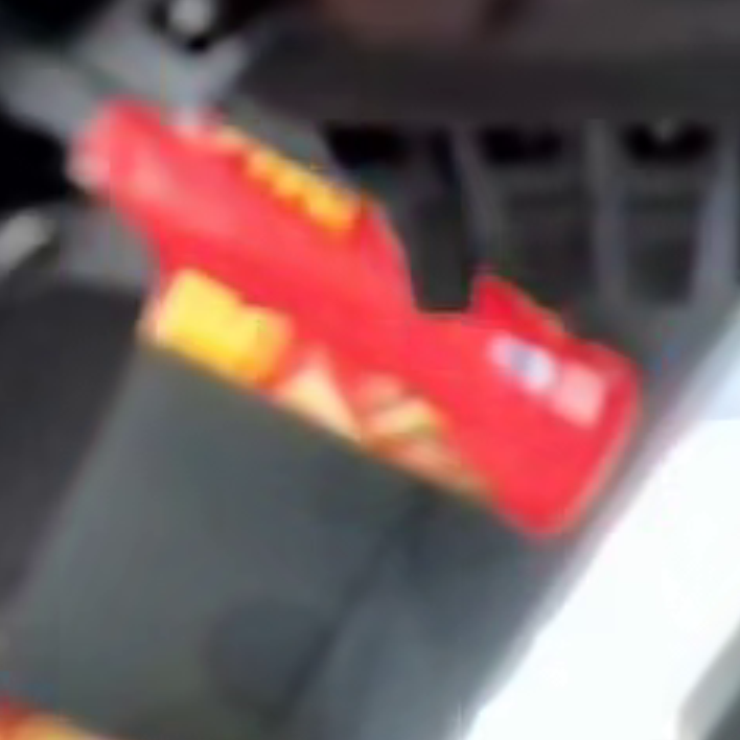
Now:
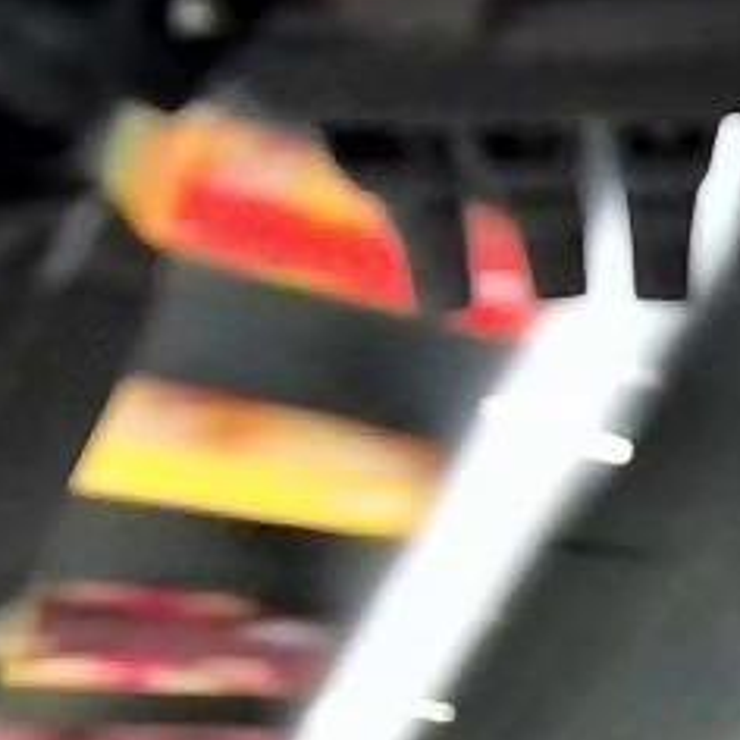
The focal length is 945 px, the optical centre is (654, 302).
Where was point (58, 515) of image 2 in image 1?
on the gripper
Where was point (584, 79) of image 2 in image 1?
on the gripper
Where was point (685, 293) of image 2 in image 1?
on the gripper
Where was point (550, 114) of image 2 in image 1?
on the gripper
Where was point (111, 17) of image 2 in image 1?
on the gripper
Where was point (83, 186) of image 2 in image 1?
on the gripper
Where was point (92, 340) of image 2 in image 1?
on the gripper
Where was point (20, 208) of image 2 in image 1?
on the gripper
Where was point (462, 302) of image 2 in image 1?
on the gripper
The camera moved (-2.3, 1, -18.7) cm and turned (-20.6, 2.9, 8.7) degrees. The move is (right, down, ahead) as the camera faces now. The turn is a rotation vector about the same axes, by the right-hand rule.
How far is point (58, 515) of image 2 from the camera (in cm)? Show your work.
Match in image 1: it moves with the camera, so can't triangulate
Estimated depth ≈ 9.2 cm
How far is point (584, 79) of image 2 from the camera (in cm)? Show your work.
Match in image 1: it moves with the camera, so can't triangulate
Estimated depth ≈ 6.5 cm
